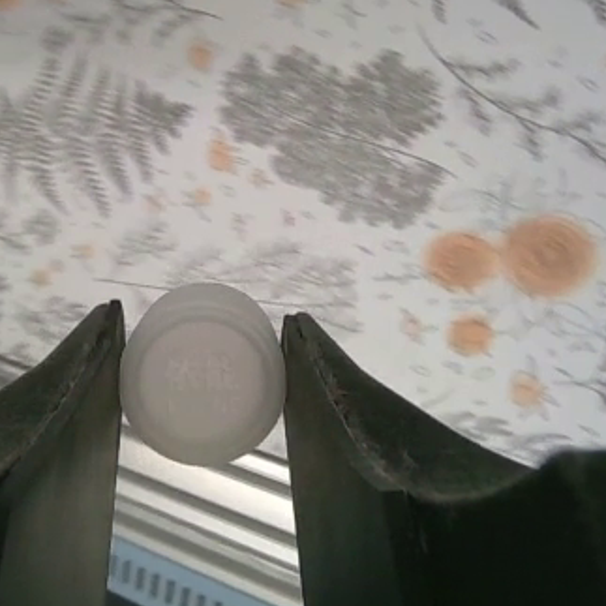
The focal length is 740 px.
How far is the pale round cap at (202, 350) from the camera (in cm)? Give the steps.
Physical size ≈ 3.3 cm
Edge pixels: (202, 284), (202, 466)
Size in pixels = 466 − 284 = 182 px
Depth = focal length × physical size ÷ size in pixels = 740 × 3.3 ÷ 182 = 13.4 cm
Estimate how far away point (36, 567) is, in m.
0.073
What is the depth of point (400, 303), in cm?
38.9
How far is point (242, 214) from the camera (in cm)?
42.1
